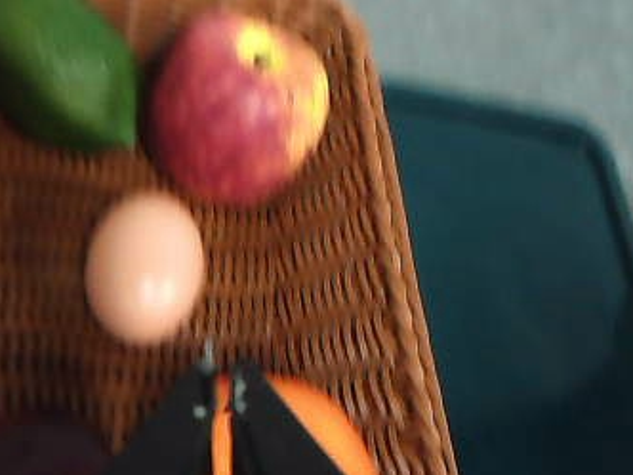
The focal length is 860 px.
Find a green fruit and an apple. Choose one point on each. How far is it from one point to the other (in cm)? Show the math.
Green fruit: at (50, 58), depth ≈ 32.1 cm
Apple: at (239, 102), depth ≈ 32.2 cm
Gap across the image ≈ 7.2 cm
Depth gap = 32.2 − 32.1 = 0.1 cm
Straight-line distance = √(gap across the image² + depth gap²) = √(7.2² + 0.1²) = 7.2 cm
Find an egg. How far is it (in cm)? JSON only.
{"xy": [145, 268], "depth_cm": 30.3}
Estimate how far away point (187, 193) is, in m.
0.376
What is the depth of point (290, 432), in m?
0.103
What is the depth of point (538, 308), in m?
0.430
